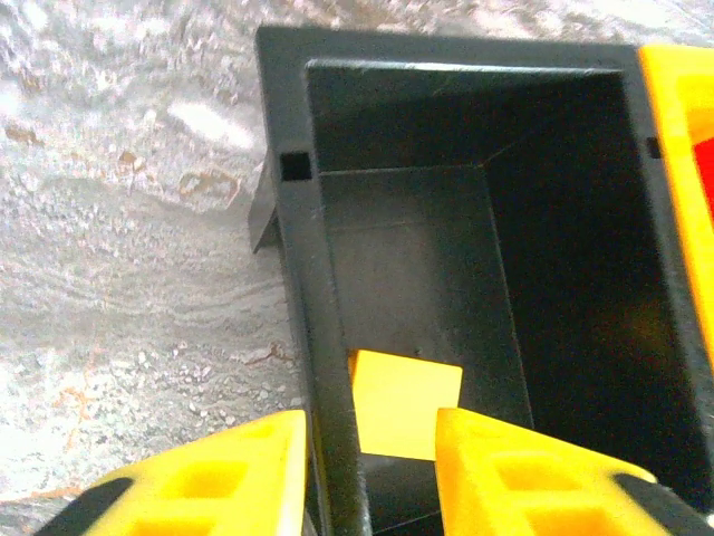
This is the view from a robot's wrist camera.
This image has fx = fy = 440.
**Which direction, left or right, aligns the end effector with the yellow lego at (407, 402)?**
right

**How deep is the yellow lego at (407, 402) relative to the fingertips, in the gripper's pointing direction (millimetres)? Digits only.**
42

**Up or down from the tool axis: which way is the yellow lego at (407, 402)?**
down

